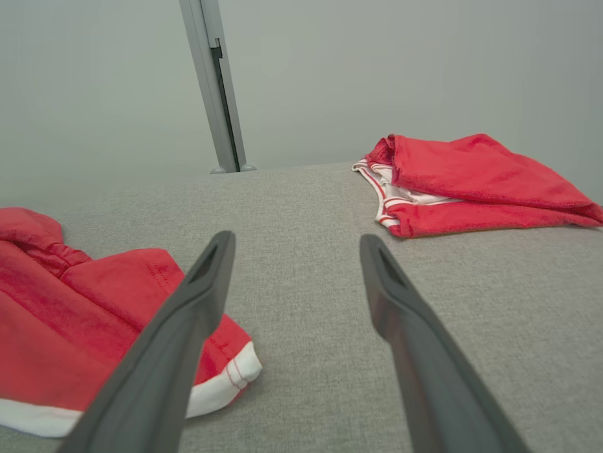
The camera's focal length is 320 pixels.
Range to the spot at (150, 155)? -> 703 mm
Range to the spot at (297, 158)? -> 723 mm
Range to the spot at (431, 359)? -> 67 mm
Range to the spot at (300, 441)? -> 161 mm
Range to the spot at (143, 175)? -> 729 mm
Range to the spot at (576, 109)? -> 666 mm
